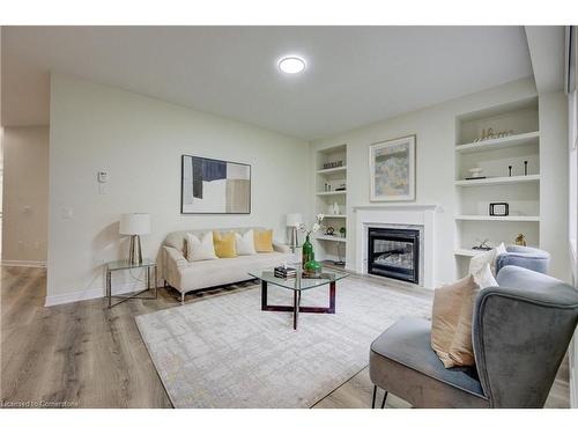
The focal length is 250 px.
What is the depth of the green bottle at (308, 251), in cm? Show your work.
Endpoints: (307, 234), (307, 266)
Physical size ≈ 34.6 cm
Size in pixels = 266 - 234 = 32 px
Depth = focal length * physical size / size in pixels = 250 * 34.6 / 32 = 270.3 cm
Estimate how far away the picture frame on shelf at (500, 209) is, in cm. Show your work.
Endpoints: (488, 209), (509, 209)
Physical size ≈ 25.6 cm
Size in pixels = 509 - 488 = 21 px
Depth = focal length * physical size / size in pixels = 250 * 25.6 / 21 = 304.8 cm
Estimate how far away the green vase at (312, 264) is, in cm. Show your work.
Endpoints: (312, 252), (312, 277)
Physical size ≈ 27.3 cm
Size in pixels = 277 - 252 = 25 px
Depth = focal length * physical size / size in pixels = 250 * 27.3 / 25 = 273.0 cm
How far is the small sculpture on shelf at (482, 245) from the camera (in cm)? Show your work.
Endpoints: (471, 249), (489, 242)
Physical size ≈ 24.9 cm
Size in pixels = sqrt((489 - 471)^2 + (249 - 242)^2) = 19 px
Depth = focal length * physical size / size in pixels = 250 * 24.9 / 19 = 327.6 cm
